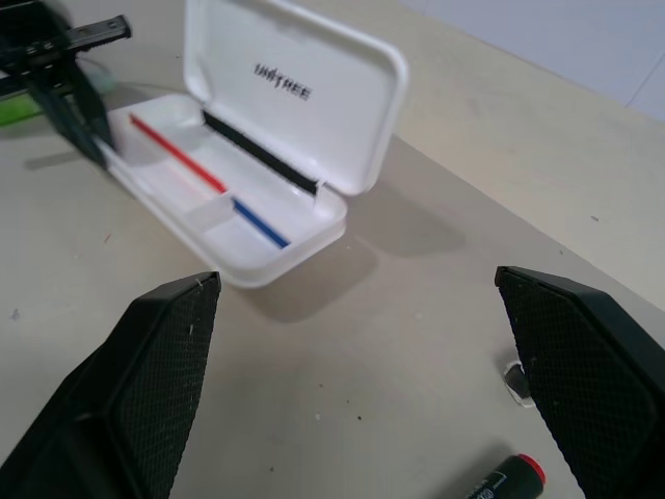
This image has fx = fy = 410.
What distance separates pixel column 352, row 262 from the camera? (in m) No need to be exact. 0.28 metres
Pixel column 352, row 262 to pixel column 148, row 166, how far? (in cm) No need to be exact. 17 centimetres
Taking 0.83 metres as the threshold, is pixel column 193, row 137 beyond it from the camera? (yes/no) no
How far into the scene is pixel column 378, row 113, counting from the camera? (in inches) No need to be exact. 9 inches
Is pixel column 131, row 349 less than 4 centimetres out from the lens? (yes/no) no
